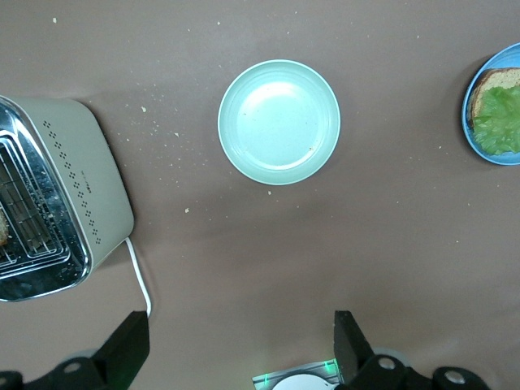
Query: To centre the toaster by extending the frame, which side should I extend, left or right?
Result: left
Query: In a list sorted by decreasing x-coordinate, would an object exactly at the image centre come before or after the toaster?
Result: before
